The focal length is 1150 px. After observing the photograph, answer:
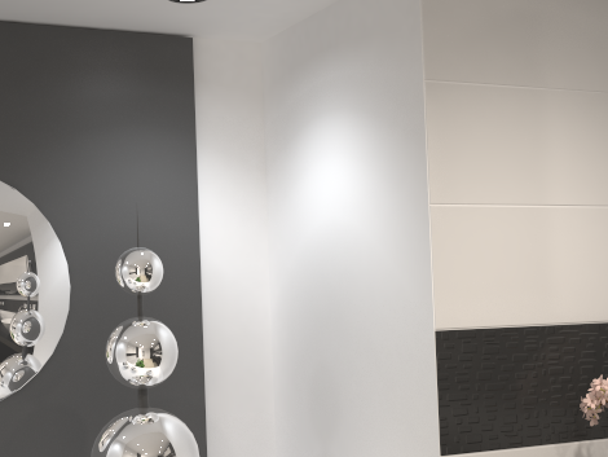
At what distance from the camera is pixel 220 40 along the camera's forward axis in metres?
3.30

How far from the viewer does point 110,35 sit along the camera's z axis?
10.3ft

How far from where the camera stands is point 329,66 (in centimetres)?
299

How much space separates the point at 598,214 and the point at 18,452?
157cm

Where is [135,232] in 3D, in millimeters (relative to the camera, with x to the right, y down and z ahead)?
(-458, 11, 3107)

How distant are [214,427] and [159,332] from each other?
1.87ft

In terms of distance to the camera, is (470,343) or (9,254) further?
(9,254)

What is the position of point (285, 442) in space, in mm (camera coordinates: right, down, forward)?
(-53, 602, 3215)

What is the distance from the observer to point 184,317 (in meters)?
3.15

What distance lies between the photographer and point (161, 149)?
124 inches

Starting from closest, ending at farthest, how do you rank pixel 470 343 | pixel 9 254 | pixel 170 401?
pixel 470 343 → pixel 9 254 → pixel 170 401

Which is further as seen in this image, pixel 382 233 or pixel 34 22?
pixel 34 22

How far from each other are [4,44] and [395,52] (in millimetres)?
1035

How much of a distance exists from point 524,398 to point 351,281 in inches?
20.7

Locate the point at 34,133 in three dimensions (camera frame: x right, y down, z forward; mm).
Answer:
(-706, -246, 3004)

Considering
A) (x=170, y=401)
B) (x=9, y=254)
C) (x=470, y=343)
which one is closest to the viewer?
(x=470, y=343)

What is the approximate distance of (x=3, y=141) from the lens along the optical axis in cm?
297

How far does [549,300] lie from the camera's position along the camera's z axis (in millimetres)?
2696

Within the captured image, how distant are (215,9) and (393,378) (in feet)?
3.47

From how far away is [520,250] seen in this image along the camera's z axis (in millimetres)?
2671

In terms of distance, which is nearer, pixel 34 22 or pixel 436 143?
pixel 436 143

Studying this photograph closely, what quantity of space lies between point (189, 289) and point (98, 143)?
0.47 metres

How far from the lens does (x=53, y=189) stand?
119 inches
